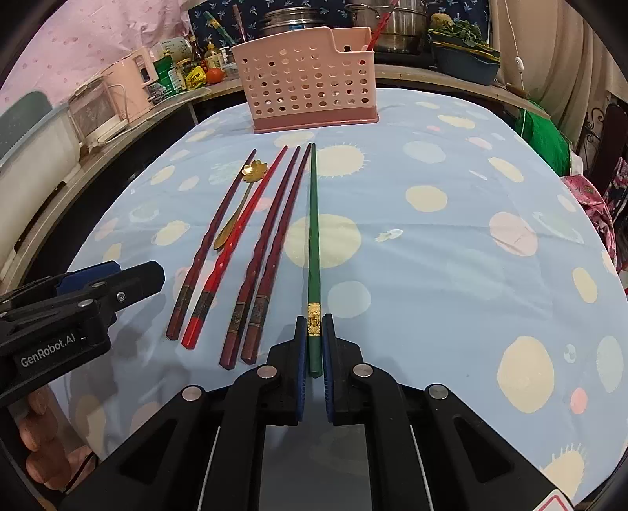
Measured from the camera, is the spot at pixel [393, 372] farther than the spot at pixel [380, 233]?
1: No
2: Yes
-> 1
The slim green chopstick @ [313, 236] is how far from the planet-print cloth @ [432, 256]?
1: 3 in
2: 4 in
-> 1
How far is the planet-print cloth @ [432, 256] from where the picture was taken?
1: 6 in
2: 3 in
-> 1
Could you estimate how far the slim green chopstick @ [313, 236] is from the camera?
1: 7 in
2: 12 in
-> 1
Assess if the spot at pixel [385, 243] is at a larger distance from the camera than the spot at pixel [365, 343].
1: No
2: Yes
-> 2
